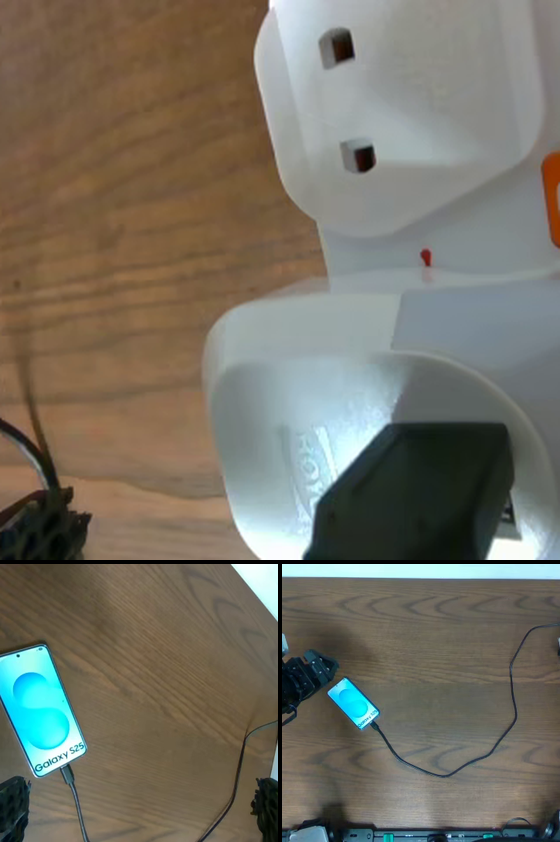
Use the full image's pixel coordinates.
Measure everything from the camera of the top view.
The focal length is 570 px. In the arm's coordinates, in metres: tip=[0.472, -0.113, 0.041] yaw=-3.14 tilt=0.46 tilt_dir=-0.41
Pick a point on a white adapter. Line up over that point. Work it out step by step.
White adapter: at (355, 394)
Where the gripper would land: (331, 521)
Gap right in the image: about 0.007 m
Gap up in the image: about 0.027 m
Image right, in the arm's axes = (cos(yaw), sin(yaw)) = (cos(-3.14), sin(-3.14)) = (-1.000, -0.002)
Image up, in the arm's axes = (-sin(yaw), cos(yaw)) = (0.002, -1.000)
Move = gap right * image right + gap up * image up = 0.007 * (-1.000, -0.002) + 0.027 * (0.002, -1.000) = (-0.007, -0.027) m
New position = tip + move = (0.472, -0.113) + (-0.007, -0.027) = (0.465, -0.140) m
Distance to move = sqrt((-0.007)^2 + (-0.027)^2) = 0.028 m
Lined up to begin with (within 0.02 m)? 0.028 >= 0.02, so no
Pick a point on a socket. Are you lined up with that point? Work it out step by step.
Socket: at (480, 105)
Where the gripper would land: (331, 521)
Gap right in the image: about 0.016 m
Gap up in the image: about 0.066 m
Image right, in the arm's axes = (cos(yaw), sin(yaw)) = (cos(-3.14), sin(-3.14)) = (-1.000, -0.002)
Image up, in the arm's axes = (-sin(yaw), cos(yaw)) = (0.002, -1.000)
Move = gap right * image right + gap up * image up = 0.016 * (-1.000, -0.002) + 0.066 * (0.002, -1.000) = (-0.016, -0.066) m
New position = tip + move = (0.472, -0.113) + (-0.016, -0.066) = (0.456, -0.179) m
Distance to move = sqrt((-0.016)^2 + (-0.066)^2) = 0.068 m
Lined up (within 0.02 m)? 0.068 >= 0.02, so no
